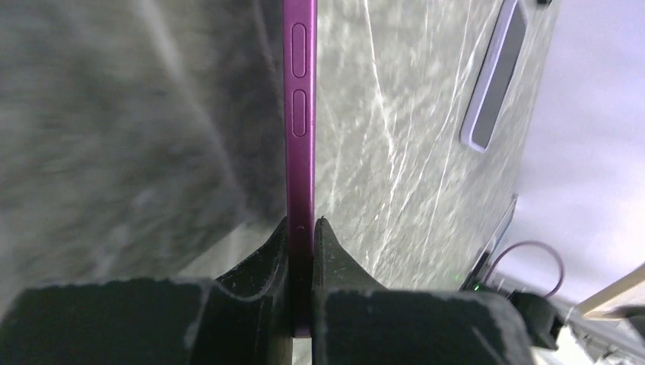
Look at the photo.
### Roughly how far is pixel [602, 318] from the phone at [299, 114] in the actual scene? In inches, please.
16.7

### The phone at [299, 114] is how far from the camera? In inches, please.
3.4

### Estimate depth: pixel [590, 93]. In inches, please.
22.9

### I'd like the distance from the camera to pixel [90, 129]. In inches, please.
3.7

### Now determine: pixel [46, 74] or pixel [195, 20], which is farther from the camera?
pixel [195, 20]

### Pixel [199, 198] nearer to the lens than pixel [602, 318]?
yes

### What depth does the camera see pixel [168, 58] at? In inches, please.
4.1

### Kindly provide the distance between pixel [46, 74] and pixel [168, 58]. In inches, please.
1.3

